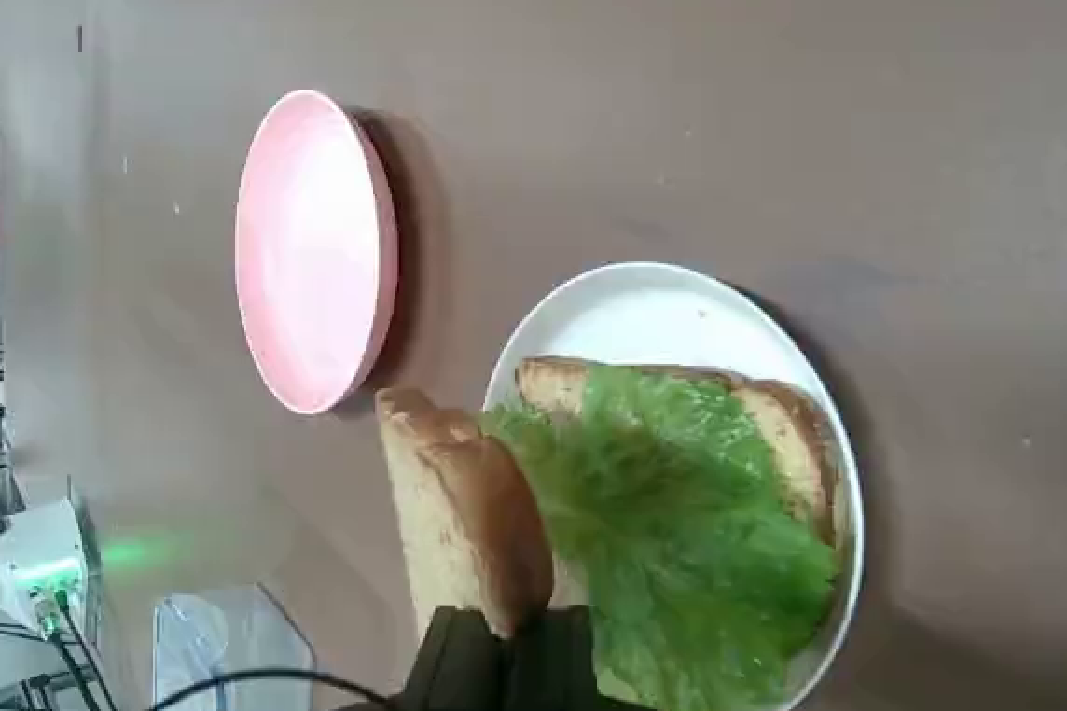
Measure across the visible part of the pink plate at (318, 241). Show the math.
True span ≈ 19.2 cm
Edges: (316, 92), (316, 413)
Span in pixels = 413 - 92 = 321 px
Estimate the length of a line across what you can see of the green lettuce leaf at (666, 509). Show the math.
True span ≈ 13.3 cm
Edges: (601, 366), (759, 710)
Span in pixels = √((759 - 601)² + (710 - 366)²) = 379 px
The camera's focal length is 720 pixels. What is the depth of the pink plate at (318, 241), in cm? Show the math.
Depth = focal length × true span / span in pixels = 720 × 19.2 / 321 = 43.1 cm
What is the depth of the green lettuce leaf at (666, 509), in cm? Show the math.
Depth = focal length × true span / span in pixels = 720 × 13.3 / 379 = 25.3 cm
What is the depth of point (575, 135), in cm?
31.5
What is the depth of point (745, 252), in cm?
26.1
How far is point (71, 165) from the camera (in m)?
0.957
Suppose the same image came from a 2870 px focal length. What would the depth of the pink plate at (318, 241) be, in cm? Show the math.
Depth = focal length × true span / span in pixels = 2870 × 19.2 / 321 = 171.7 cm
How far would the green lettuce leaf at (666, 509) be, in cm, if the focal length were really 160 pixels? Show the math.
Depth = focal length × true span / span in pixels = 160 × 13.3 / 379 = 5.6 cm
